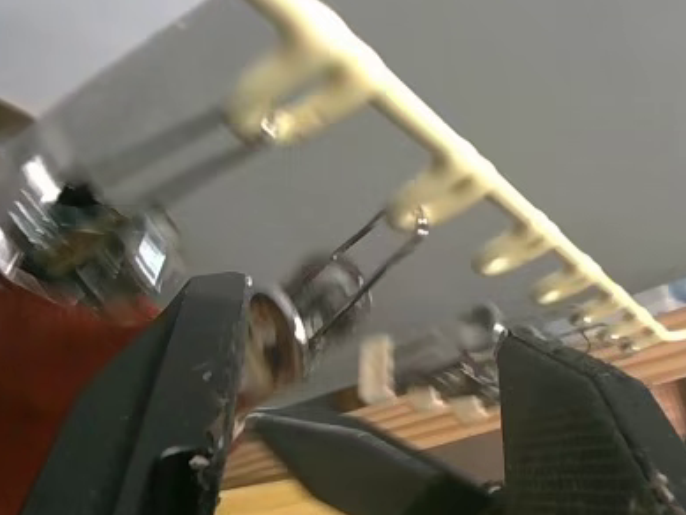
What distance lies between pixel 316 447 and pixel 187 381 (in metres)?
0.107

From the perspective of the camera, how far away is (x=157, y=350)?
0.248ft

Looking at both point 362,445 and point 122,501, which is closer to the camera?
point 122,501

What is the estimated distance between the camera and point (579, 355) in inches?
3.58

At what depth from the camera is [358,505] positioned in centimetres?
17.5

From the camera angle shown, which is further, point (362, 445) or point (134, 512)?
point (362, 445)

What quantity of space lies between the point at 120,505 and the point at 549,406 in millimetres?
55

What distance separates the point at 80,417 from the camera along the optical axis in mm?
66

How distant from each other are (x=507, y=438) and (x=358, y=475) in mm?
81

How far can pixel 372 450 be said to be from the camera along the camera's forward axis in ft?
0.565

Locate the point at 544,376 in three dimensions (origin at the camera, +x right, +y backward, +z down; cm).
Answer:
(2.7, -9.1, 1.6)

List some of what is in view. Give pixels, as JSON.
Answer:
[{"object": "clip", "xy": [346, 268]}]

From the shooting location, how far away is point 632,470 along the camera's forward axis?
0.228 ft

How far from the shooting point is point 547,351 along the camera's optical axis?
95 millimetres

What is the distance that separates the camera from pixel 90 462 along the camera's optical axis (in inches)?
2.35

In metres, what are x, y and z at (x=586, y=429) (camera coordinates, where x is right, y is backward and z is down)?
(0.028, -0.078, 0.020)
